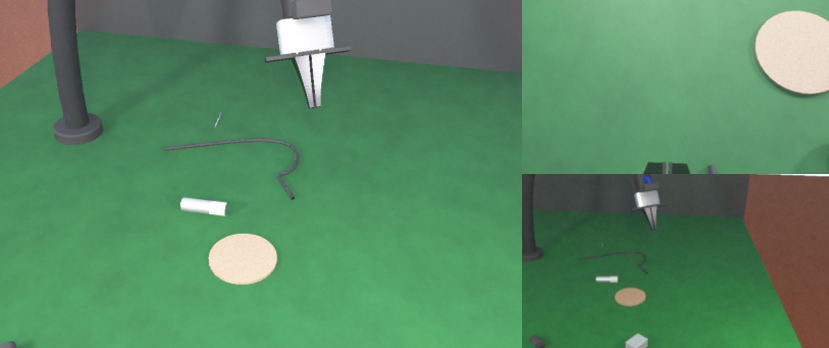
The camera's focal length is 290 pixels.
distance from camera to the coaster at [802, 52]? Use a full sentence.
By my estimate, the coaster at [802, 52] is 30.8 cm from the camera.
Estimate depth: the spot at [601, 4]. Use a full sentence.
The distance from the camera to the spot at [601, 4] is 34.2 cm.
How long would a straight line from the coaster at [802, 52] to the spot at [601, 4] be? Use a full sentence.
The 3D distance between the coaster at [802, 52] and the spot at [601, 4] comes to 23.5 cm.
